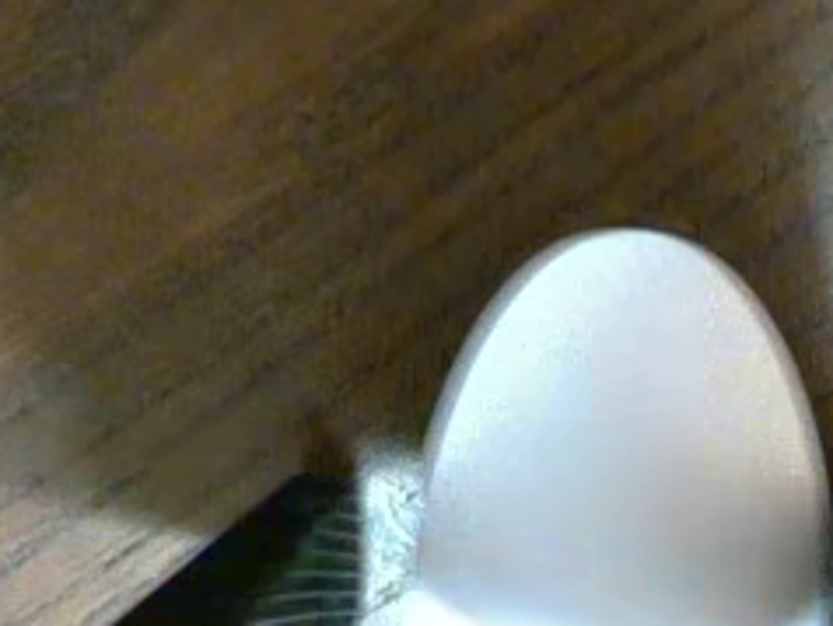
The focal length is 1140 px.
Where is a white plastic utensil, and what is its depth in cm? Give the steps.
Location: (617, 589)
Endpoints: (425, 507), (827, 507)
Span in pixels = 827 - 425 = 402 px
Physical span ~ 3.2 cm
Depth = focal length * physical span / span in pixels = 1140 * 3.2 / 402 = 9.1 cm
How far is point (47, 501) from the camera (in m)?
0.097
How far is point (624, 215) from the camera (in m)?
0.088
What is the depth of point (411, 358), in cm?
9.2
